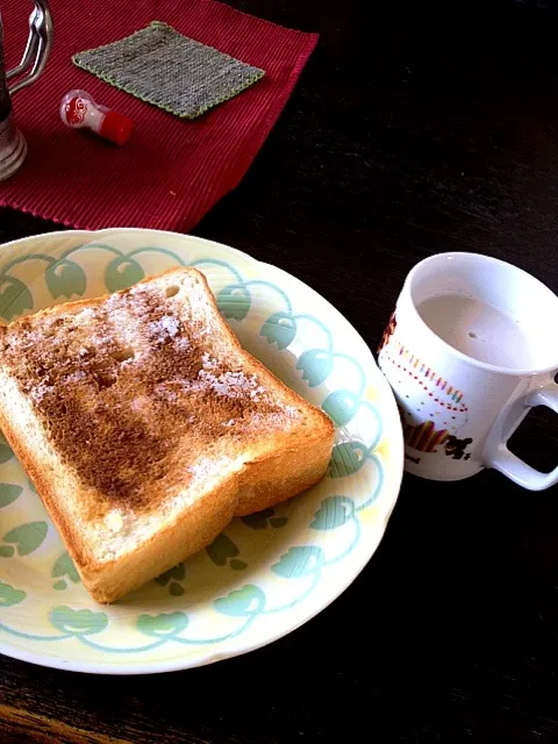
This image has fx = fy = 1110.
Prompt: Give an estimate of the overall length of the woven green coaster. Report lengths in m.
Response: roughly 0.135 m

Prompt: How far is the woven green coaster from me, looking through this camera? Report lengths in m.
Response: roughly 0.821 m

